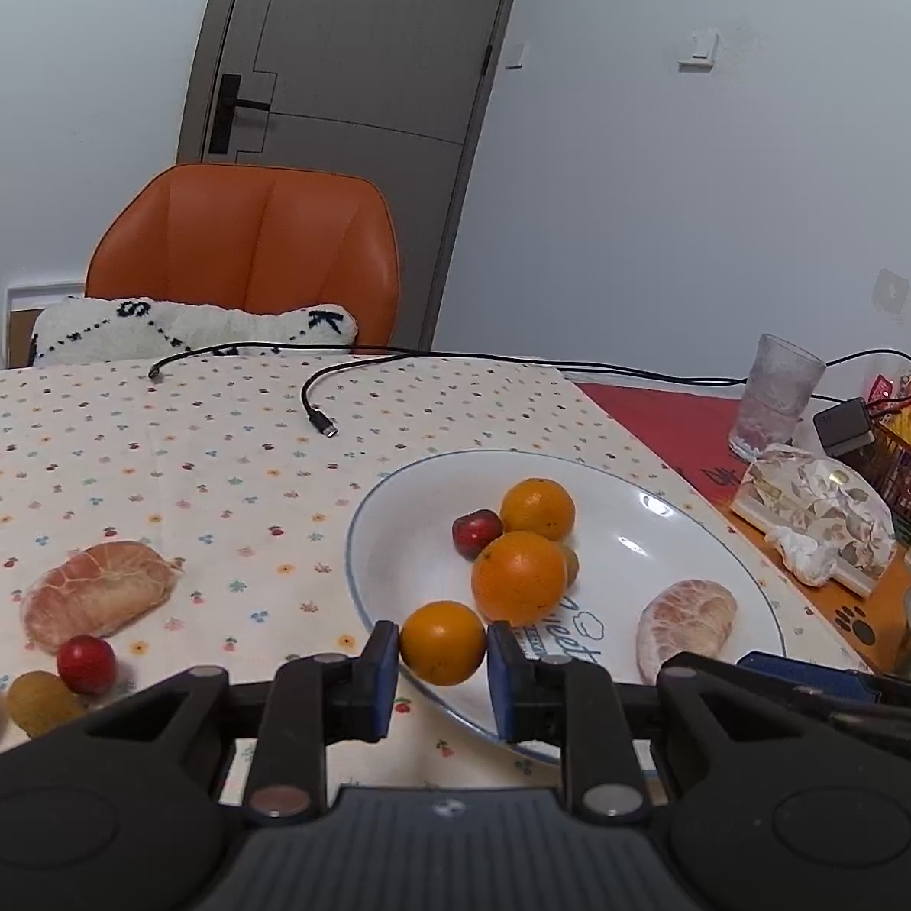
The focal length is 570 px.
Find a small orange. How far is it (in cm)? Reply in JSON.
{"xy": [535, 504], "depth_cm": 28.8}
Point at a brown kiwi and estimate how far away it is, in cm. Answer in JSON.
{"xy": [43, 704], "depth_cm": 14.7}
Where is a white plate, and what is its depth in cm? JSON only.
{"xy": [633, 542], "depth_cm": 31.4}
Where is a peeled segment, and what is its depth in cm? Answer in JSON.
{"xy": [111, 583], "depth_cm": 20.7}
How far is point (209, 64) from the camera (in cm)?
108.4
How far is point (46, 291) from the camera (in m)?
1.23
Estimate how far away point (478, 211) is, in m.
1.56
